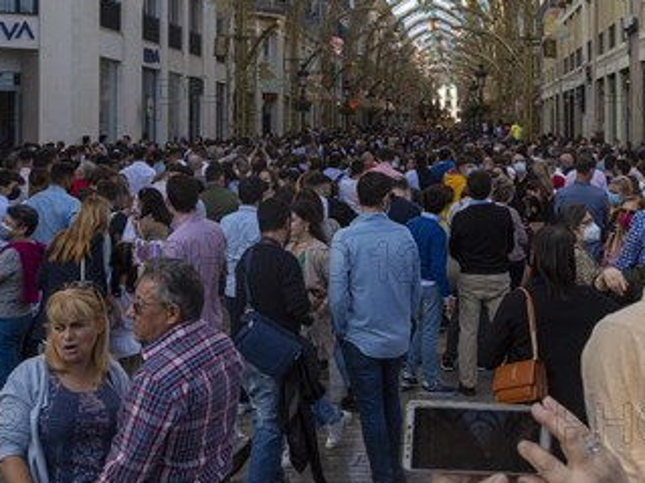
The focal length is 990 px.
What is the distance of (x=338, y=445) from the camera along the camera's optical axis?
7935 millimetres

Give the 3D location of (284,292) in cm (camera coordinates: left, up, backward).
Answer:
(24, -32, -637)

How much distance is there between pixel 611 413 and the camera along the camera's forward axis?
289 cm

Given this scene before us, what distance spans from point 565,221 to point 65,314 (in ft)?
17.8

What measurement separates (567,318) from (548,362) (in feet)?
0.79

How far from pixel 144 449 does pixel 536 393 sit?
2.10m

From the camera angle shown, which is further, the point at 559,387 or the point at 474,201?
the point at 474,201

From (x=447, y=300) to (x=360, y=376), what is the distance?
2895mm

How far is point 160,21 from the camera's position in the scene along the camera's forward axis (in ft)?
113

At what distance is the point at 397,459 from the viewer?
22.6 ft

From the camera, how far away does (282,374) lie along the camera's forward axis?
613 cm

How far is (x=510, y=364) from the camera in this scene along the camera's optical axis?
5005 millimetres

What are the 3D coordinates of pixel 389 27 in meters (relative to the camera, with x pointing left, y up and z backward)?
(-4.86, 15.61, -71.27)

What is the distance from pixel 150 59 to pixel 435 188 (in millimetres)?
25265

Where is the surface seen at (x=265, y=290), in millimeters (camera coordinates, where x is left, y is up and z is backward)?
(361, -307, -6398)

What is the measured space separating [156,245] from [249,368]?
1610 millimetres

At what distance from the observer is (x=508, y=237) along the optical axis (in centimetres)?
870

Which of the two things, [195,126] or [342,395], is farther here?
[195,126]

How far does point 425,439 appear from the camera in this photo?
196 centimetres

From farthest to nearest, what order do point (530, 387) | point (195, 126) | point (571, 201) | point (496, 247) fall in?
point (195, 126) > point (571, 201) > point (496, 247) > point (530, 387)

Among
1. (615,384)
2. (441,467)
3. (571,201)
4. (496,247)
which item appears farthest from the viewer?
(571,201)

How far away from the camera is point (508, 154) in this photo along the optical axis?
18.9 m

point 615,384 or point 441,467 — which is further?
point 615,384
